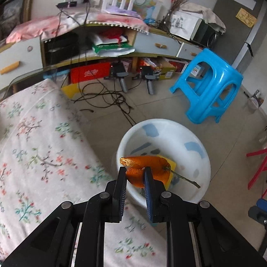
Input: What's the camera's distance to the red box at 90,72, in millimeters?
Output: About 714 millimeters from the camera.
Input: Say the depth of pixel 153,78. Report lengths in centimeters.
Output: Around 80.4 centimeters.
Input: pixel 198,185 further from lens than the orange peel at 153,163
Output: Yes.
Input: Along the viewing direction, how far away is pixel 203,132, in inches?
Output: Estimated at 29.2 inches.
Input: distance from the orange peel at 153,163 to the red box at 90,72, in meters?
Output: It comes to 0.788 meters.
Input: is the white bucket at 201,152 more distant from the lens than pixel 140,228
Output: Yes.
